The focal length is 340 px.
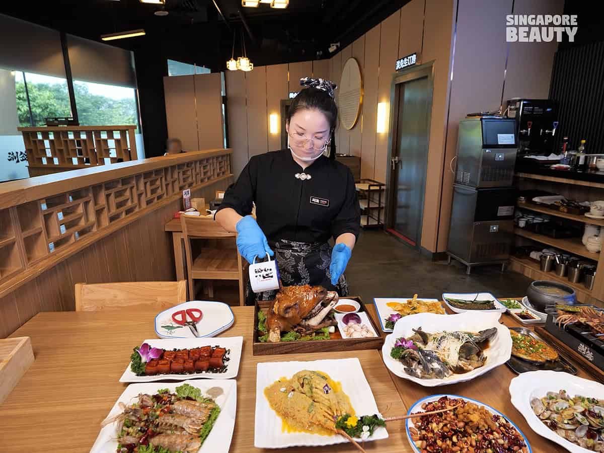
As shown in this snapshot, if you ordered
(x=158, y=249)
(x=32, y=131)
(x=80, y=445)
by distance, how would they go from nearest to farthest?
(x=80, y=445) < (x=158, y=249) < (x=32, y=131)

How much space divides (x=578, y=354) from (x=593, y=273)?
2949mm

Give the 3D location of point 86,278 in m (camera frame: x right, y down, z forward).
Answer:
(-1.21, 0.29, 1.90)

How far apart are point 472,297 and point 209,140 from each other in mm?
7639

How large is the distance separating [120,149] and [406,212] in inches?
167

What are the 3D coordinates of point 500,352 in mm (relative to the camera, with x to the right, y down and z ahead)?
(619, 393, 1048)

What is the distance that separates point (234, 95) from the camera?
29.7ft

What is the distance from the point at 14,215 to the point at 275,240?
43.9 inches

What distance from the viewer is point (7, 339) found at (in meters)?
1.11

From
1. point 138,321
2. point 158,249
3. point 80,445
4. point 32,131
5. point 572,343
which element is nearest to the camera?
point 80,445

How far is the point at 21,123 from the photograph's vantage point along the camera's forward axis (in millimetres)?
5070

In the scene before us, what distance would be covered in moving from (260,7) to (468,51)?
5.15 m

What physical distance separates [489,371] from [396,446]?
449mm

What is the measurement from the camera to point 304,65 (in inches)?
349

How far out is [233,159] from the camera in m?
9.38

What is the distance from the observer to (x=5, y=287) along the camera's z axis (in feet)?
4.17

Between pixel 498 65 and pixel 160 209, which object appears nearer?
pixel 160 209

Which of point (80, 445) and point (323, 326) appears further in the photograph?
point (323, 326)

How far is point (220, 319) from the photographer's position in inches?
53.7

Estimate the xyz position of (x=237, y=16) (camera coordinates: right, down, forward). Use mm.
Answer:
(-1465, -4785, 7676)

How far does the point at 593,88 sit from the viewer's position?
3900mm

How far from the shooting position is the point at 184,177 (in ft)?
12.6
